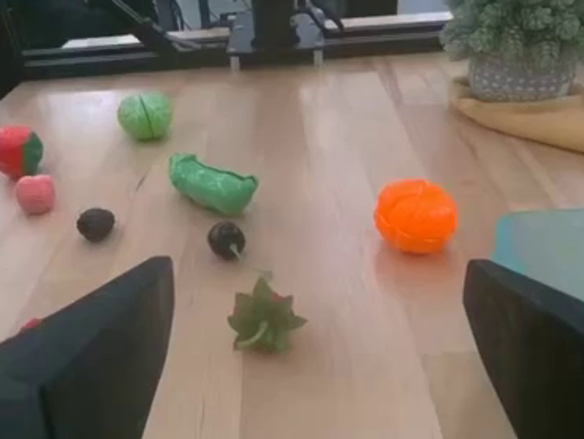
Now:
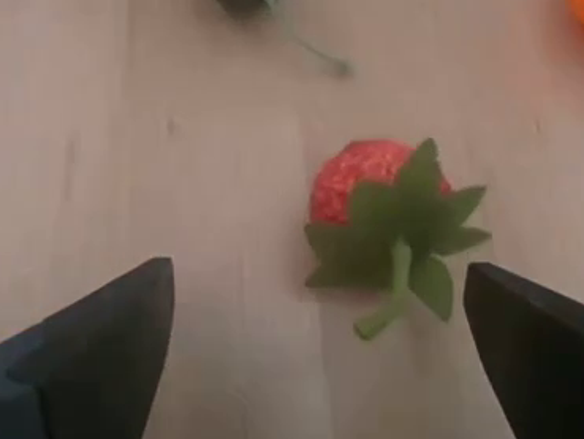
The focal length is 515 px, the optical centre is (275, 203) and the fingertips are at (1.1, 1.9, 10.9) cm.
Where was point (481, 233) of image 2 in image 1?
[303, 319]
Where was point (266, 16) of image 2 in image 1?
[237, 258]
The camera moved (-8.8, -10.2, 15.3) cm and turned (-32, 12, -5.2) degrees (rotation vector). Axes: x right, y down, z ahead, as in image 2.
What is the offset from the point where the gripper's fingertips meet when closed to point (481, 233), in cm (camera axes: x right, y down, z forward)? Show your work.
Match in image 1: (303, 319)
Lens distortion: small
Without the rotation = (303, 319) rotated by (32, -12, 5.2) degrees = (193, 18)
Disparity in x = 193 - 481 = -288 px
Pixels from centre = 193 - 275 = -82 px
Depth = (focal length * move right - pixels from centre * move ahead) / disparity = (515 * (-8.8) - (-82) * 15.3) / (-288) = (-4532 - (-1254.6)) / (-288) = -3277.4 / (-288) = 11.4 cm
Right of the camera = (x - centre x) * depth / focal length = (481 - 275) * 11.4 / 515 = 4.6 cm
Down from the camera = (y - centre y) * depth / focal length = (233 - 203) * 11.4 / 515 = 0.7 cm
Offset = (right, down, depth) - fingertips = (4.6, 0.7, 11.4) - (1.1, 1.9, 10.9) = (3.5, -1.2, 0.5) cm
Between the fingers? maybe
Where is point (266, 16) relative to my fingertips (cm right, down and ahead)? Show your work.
Match in image 1: (237, 258)
Lens distortion: small
Without the rotation = (237, 258) rotated by (32, -12, 5.2) degrees = (121, -62)
Disparity in x = 121 - 266 = -145 px
Pixels from centre = 121 - 275 = -154 px
Depth = (focal length * move right - pixels from centre * move ahead) / disparity = (515 * (-8.8) - (-154) * 15.3) / (-145) = (-4532 - (-2356.2)) / (-145) = -2175.8 / (-145) = 15.0 cm
Right of the camera = (x - centre x) * depth / focal length = (266 - 275) * 15.0 / 515 = -0.3 cm
Down from the camera = (y - centre y) * depth / focal length = (16 - 203) * 15.0 / 515 = -5.4 cm
Offset = (right, down, depth) - fingertips = (-0.3, -5.4, 15.0) - (1.1, 1.9, 10.9) = (-1.4, -7.3, 4.1) cm
Between the fingers? no
